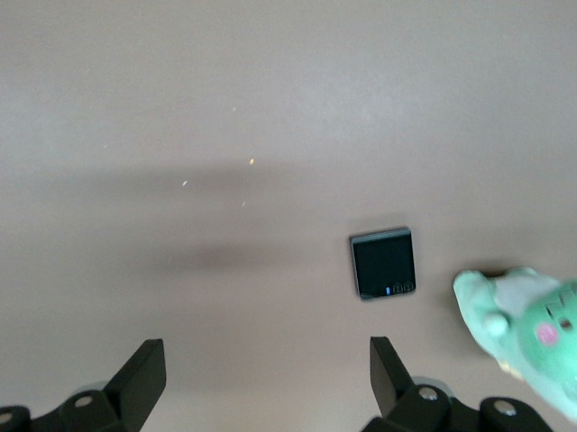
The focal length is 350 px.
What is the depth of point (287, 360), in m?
0.462
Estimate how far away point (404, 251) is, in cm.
42.2
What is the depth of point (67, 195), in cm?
41.1
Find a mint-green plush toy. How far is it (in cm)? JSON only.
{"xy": [519, 314], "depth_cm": 33.5}
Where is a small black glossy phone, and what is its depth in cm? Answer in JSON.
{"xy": [383, 261], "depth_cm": 42.5}
